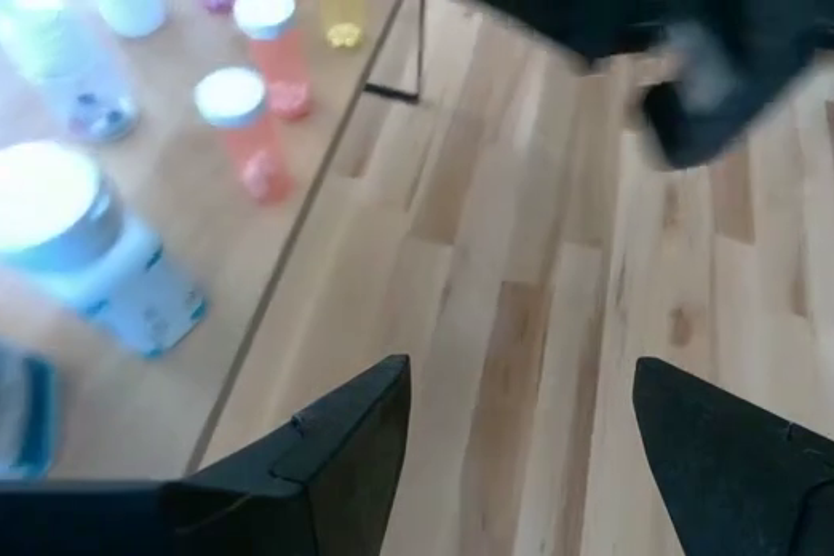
**Question:** Which direction, right or left, would a robot push the white bottle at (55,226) to get it to the white cap at (232,88)?
**Answer:** Right.

**Question:** The white bottle won't move. To reach it, does the white cap at (232,88) go up or down in the image?
**Answer:** Down.

